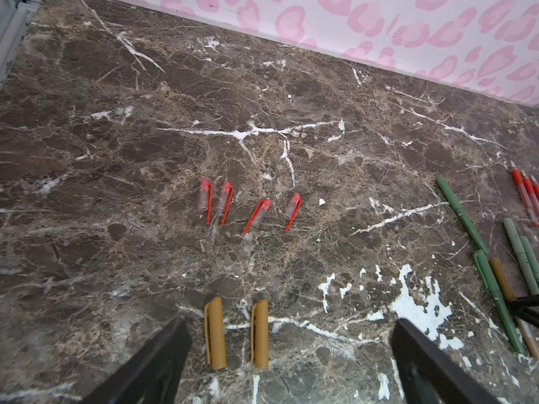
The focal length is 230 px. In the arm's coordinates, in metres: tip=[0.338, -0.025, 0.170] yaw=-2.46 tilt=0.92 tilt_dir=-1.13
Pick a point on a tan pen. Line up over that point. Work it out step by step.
Tan pen: at (500, 274)
Going straight down, the gripper lands at: (239, 318)
Gap right in the image: about 0.394 m
Gap up in the image: about 0.052 m
Image right, in the arm's axes = (cos(yaw), sin(yaw)) = (cos(-2.46), sin(-2.46)) = (-0.777, -0.630)
Image up, in the arm's axes = (-sin(yaw), cos(yaw)) = (0.630, -0.777)
Move = gap right * image right + gap up * image up = 0.394 * (-0.777, -0.630) + 0.052 * (0.630, -0.777) = (-0.273, -0.289) m
Goal = tip + move = (0.338, -0.025) + (-0.273, -0.289) = (0.065, -0.314) m
Length of the move = sqrt((-0.273)^2 + (-0.289)^2) = 0.398 m
Lined up to begin with (within 0.02 m)? 0.398 >= 0.02, so no
